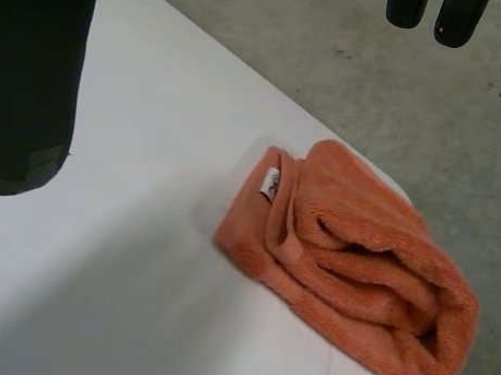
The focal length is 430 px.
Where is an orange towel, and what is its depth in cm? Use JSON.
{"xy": [354, 262], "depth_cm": 30.8}
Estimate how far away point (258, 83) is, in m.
0.667
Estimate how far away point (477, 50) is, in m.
0.631
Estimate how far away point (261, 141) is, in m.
0.499
